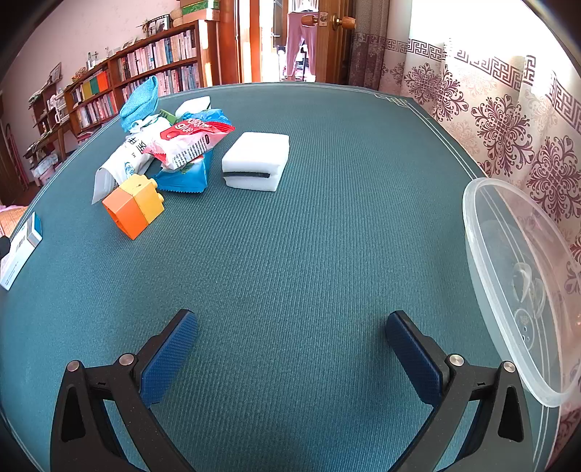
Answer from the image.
Depth-wise, which is further back, the spot at pixel (159, 106) or the red-and-white snack packet?

It's the spot at pixel (159, 106).

From the camera, how far is the spot at pixel (340, 346), in cm?

10.4 cm from the camera.

Locate the teal table with one point.

(309, 254)

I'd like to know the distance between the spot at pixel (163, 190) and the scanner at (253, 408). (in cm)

I'd need a view that shows the scanner, and this one doesn't.

What's the 3D distance the spot at pixel (258, 117) to the spot at pixel (287, 121), in cm?

Straight line: 4.6 cm.

